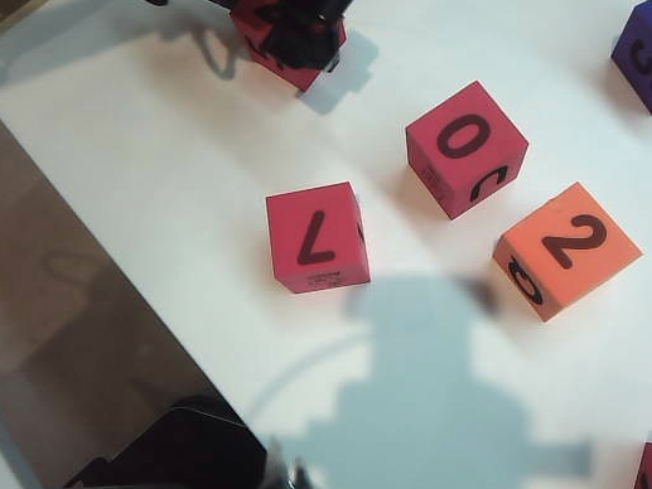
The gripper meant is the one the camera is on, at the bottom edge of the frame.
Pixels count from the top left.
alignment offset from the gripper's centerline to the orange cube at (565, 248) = right by 122 mm and down by 72 mm
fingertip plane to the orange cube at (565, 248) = 201 mm
